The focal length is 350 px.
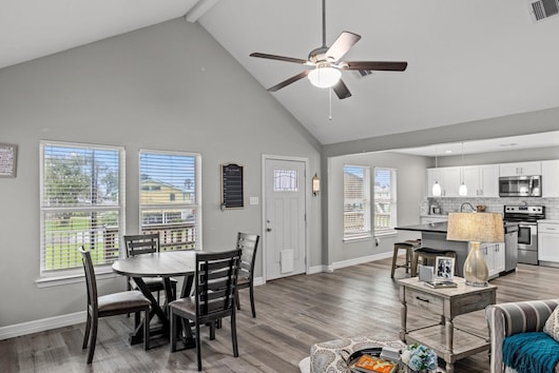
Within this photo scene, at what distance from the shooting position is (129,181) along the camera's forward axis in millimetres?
4495

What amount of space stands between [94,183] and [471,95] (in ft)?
15.1

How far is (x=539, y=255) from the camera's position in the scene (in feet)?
23.3

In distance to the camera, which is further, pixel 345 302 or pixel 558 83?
pixel 345 302

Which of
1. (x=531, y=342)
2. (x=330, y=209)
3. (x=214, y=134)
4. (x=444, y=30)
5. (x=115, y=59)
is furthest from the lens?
(x=330, y=209)

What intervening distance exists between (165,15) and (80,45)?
3.54 ft

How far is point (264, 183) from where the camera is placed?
5.82m

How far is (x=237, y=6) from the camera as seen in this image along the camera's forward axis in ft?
15.3

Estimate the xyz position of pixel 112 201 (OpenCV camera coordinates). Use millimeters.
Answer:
(-2061, 192, 4386)

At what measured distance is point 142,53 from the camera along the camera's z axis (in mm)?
4602

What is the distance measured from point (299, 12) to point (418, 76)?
1617mm

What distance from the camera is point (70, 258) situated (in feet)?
13.4

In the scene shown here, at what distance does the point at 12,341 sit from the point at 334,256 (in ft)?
16.4

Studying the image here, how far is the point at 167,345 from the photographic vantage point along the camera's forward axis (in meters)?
3.43

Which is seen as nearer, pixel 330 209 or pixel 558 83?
pixel 558 83

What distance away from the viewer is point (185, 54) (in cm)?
499

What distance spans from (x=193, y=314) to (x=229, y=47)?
3974 mm

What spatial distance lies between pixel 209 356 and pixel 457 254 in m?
4.31

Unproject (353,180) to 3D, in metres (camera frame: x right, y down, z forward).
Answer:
(1.55, -0.12, 7.40)

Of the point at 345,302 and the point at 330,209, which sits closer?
the point at 345,302

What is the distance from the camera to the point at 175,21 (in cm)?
491

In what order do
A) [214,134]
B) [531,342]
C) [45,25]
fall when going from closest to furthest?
[531,342] → [45,25] → [214,134]

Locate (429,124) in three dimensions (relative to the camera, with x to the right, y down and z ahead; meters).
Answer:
(2.10, -0.86, 4.96)
